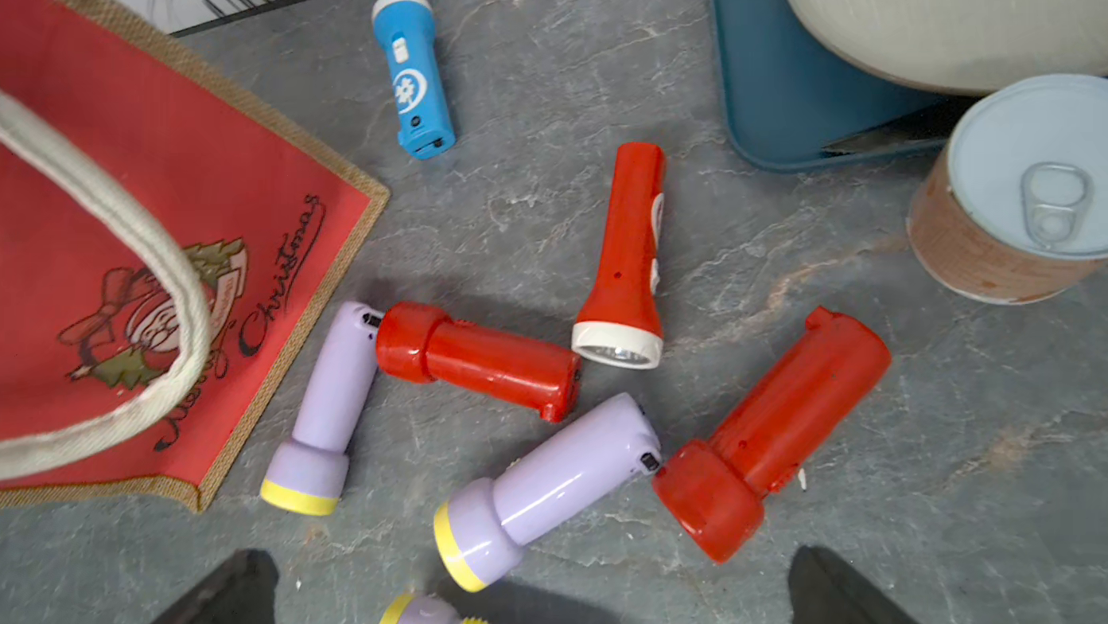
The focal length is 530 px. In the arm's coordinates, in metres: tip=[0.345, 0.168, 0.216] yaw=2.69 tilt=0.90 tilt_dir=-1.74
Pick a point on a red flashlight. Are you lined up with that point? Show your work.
Red flashlight: pixel (771, 434)
Spot straight below the gripper: (670, 530)
Offset right in the image ≈ 0.052 m
Offset up in the image ≈ 0.040 m
Image right, in the arm's axes = (cos(yaw), sin(yaw)) = (cos(2.69), sin(2.69)) = (-0.900, 0.436)
Image up, in the arm's axes = (-sin(yaw), cos(yaw)) = (-0.436, -0.900)
Move = offset right × image right + offset up × image up = 0.052 × (-0.900, 0.436) + 0.040 × (-0.436, -0.900) = (-0.064, -0.013) m
Target = tip + move = (0.345, 0.168) + (-0.064, -0.013) = (0.281, 0.155) m
Length of the move = √((-0.064)² + (-0.013)²) = 0.065 m
Lined up (within 0.02 m)? 0.065 ≥ 0.02, so no
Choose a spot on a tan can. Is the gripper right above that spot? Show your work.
Tan can: pixel (1053, 193)
Spot straight below the gripper: (670, 530)
Offset right in the image ≈ 0.165 m
Offset up in the image ≈ 0.118 m
Image right, in the arm's axes = (cos(yaw), sin(yaw)) = (cos(2.69), sin(2.69)) = (-0.900, 0.436)
Image up, in the arm's axes = (-sin(yaw), cos(yaw)) = (-0.436, -0.900)
Move = offset right × image right + offset up × image up = 0.165 × (-0.900, 0.436) + 0.118 × (-0.436, -0.900) = (-0.200, -0.034) m
Target = tip + move = (0.345, 0.168) + (-0.200, -0.034) = (0.145, 0.134) m
Length of the move = √((-0.200)² + (-0.034)²) = 0.203 m
Lined up (within 0.02 m)? 0.203 ≥ 0.02, so no
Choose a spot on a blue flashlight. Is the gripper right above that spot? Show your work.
Blue flashlight: pixel (410, 74)
Spot straight below the gripper: (670, 530)
Offset right in the image ≈ -0.156 m
Offset up in the image ≈ 0.282 m
Image right, in the arm's axes = (cos(yaw), sin(yaw)) = (cos(2.69), sin(2.69)) = (-0.900, 0.436)
Image up, in the arm's axes = (-sin(yaw), cos(yaw)) = (-0.436, -0.900)
Move = offset right × image right + offset up × image up = -0.156 × (-0.900, 0.436) + 0.282 × (-0.436, -0.900) = (0.017, -0.322) m
Target = tip + move = (0.345, 0.168) + (0.017, -0.322) = (0.362, -0.154) m
Length of the move = √(0.017² + (-0.322)²) = 0.322 m
Lined up (within 0.02 m)? 0.322 ≥ 0.02, so no
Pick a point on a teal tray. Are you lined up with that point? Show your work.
Teal tray: pixel (762, 68)
Spot straight below the gripper: (670, 530)
Offset right in the image ≈ 0.078 m
Offset up in the image ≈ 0.242 m
Image right, in the arm's axes = (cos(yaw), sin(yaw)) = (cos(2.69), sin(2.69)) = (-0.900, 0.436)
Image up, in the arm's axes = (-sin(yaw), cos(yaw)) = (-0.436, -0.900)
Move = offset right × image right + offset up × image up = 0.078 × (-0.900, 0.436) + 0.242 × (-0.436, -0.900) = (-0.176, -0.184) m
Target = tip + move = (0.345, 0.168) + (-0.176, -0.184) = (0.169, -0.016) m
Length of the move = √((-0.176)² + (-0.184)²) = 0.255 m
Lined up (within 0.02 m)? 0.255 ≥ 0.02, so no
